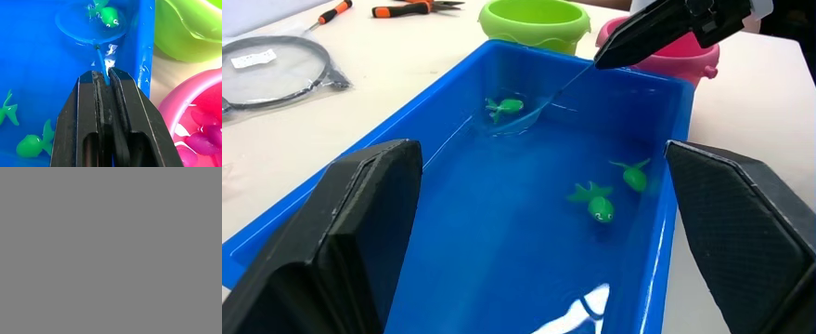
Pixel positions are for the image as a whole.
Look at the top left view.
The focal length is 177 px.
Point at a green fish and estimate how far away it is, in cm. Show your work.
Location: (106, 14)
Opposite edges: (90, 17), (115, 8)
Size in the image = √((115 - 90)² + (17 - 8)²) = 27 px
True size ≈ 2.8 cm
Depth = focal length · true size / size in the image = 177 · 2.8 / 27 = 18.4 cm
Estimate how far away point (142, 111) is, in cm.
6.1
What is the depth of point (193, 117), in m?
0.165
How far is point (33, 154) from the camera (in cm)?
14.1
